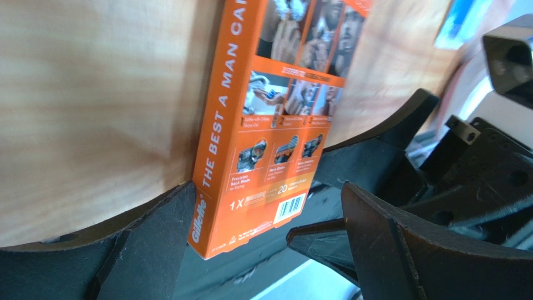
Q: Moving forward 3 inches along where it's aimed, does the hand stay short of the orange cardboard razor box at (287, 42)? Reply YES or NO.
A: NO
